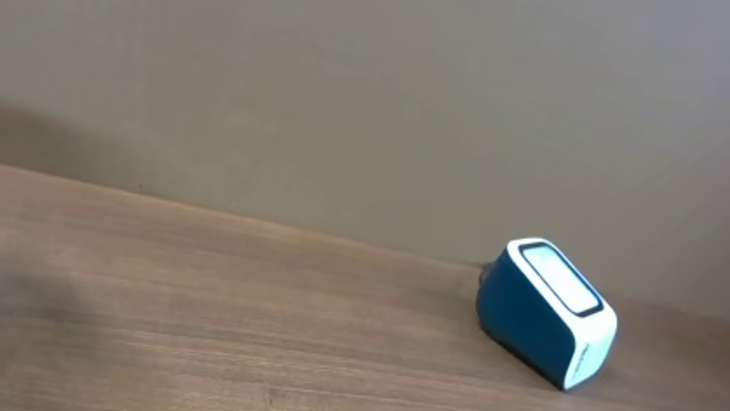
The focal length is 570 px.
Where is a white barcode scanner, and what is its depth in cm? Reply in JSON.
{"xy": [547, 317], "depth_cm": 48.2}
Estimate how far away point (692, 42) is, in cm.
56.5
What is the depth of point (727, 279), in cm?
73.3
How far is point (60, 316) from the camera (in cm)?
38.9
